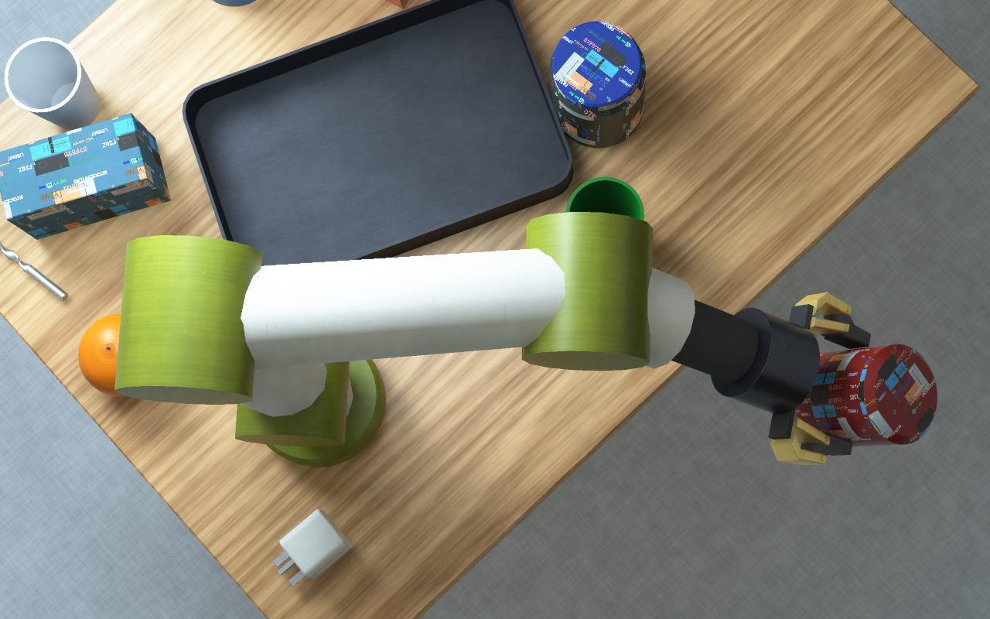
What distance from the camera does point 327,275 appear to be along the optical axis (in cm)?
110.9

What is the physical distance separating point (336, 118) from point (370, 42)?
79 mm

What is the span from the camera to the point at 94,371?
1.448 m

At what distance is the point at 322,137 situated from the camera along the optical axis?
153.3cm

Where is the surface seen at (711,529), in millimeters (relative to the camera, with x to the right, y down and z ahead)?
(266, 271, 2058)

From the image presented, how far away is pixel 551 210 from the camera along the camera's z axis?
1.507m

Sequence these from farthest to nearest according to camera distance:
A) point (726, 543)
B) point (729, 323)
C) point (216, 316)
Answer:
point (726, 543), point (729, 323), point (216, 316)

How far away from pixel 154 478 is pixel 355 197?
309 mm

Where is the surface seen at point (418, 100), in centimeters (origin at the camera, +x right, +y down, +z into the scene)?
(-7.0, -19.1, 153.2)

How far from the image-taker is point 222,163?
5.037 feet

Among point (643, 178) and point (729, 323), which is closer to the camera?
point (729, 323)

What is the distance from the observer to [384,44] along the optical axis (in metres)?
1.545

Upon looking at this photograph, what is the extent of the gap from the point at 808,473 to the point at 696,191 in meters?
0.673

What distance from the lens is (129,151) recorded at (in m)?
1.463

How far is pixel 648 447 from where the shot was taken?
208.2 cm

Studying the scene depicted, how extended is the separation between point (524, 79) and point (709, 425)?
69.9 centimetres

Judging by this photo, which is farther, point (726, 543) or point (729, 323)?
point (726, 543)
